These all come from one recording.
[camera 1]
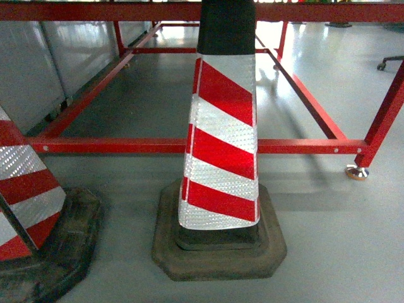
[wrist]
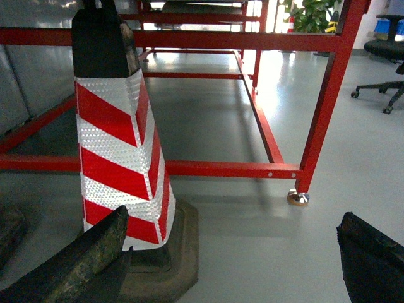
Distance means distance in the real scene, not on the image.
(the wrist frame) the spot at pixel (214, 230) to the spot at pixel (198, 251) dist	110 mm
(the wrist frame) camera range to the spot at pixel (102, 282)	77 mm
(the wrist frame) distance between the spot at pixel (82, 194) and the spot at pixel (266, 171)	564 mm
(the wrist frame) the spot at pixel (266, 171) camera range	855 mm
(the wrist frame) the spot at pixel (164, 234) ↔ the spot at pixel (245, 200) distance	395 mm
